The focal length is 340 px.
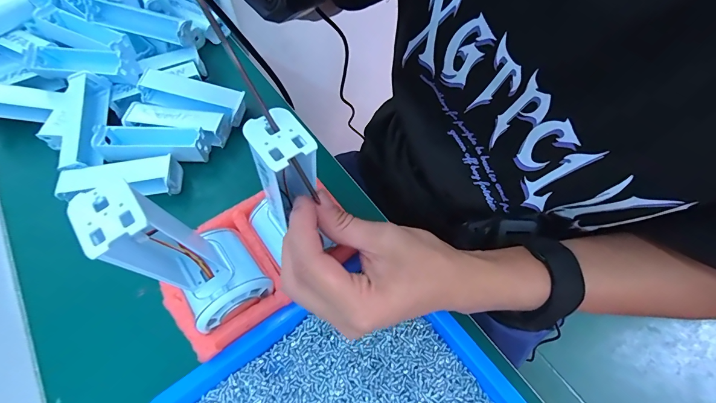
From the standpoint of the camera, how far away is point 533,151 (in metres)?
0.26

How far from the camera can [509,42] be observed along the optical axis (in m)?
0.23

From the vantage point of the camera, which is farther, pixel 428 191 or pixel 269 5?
pixel 428 191

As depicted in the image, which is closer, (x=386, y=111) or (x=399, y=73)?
(x=399, y=73)

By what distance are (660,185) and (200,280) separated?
0.932 ft

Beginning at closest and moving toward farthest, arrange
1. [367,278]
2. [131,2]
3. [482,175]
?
[367,278] → [482,175] → [131,2]

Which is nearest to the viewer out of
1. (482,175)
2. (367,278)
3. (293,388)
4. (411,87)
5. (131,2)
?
(367,278)

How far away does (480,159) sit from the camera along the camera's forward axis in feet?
1.01

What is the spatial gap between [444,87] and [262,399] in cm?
29.3

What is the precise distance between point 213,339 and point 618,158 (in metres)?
0.28

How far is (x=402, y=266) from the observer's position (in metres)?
0.19

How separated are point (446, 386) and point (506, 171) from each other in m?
0.17

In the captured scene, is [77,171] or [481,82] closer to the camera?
[481,82]

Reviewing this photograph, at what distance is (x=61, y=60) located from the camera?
0.38 meters

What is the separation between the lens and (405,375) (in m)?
0.25

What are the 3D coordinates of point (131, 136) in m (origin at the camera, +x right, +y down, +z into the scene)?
(-0.234, -0.067, 0.352)

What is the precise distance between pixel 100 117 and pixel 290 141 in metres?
0.31

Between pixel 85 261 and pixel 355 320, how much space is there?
0.959 ft

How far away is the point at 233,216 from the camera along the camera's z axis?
0.28 meters

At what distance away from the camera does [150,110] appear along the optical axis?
1.180 feet

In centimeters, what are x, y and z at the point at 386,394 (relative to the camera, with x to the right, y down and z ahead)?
(2.0, 13.6, 24.1)

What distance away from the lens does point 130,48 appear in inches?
15.28

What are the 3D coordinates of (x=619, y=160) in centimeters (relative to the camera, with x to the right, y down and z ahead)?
(15.4, -2.4, 20.1)
